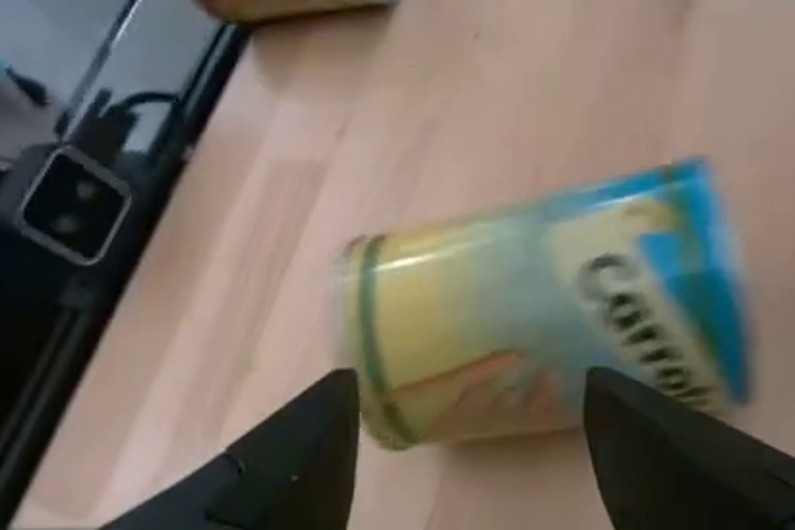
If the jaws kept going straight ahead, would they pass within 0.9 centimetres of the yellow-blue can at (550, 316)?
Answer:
no
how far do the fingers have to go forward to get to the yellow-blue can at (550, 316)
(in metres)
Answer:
about 0.043 metres
